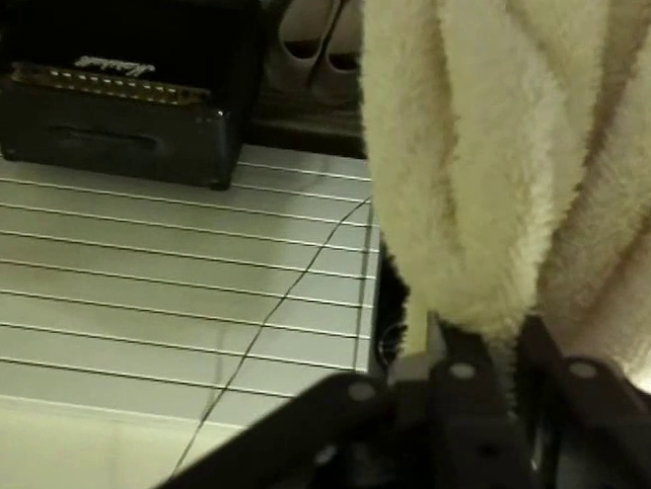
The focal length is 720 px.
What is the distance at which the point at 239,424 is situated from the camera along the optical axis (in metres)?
1.231

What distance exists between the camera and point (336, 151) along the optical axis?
1713mm

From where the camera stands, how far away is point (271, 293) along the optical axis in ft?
4.630

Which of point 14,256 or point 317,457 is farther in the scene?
point 14,256

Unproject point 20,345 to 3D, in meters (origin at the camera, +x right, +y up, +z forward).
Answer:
(-0.554, -0.184, 1.333)

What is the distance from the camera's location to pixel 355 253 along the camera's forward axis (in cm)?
148.6

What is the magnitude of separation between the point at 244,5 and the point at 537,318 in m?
1.554

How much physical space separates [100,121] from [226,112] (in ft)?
0.806

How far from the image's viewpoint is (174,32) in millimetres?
1508

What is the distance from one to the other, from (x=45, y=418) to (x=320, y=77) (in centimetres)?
92.1

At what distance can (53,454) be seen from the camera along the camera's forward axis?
1259 mm

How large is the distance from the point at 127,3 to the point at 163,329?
0.711m

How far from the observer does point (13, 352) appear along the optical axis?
1.322 metres

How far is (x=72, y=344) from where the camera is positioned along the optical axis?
1.335 meters

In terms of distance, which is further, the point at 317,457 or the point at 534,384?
the point at 534,384

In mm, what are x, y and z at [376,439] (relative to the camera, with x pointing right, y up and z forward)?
(8, -32, 118)

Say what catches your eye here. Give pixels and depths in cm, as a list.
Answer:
- amplifier (107, 107): 137.9 cm

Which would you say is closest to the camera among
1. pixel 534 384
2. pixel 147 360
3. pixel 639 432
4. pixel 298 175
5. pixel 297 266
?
pixel 639 432
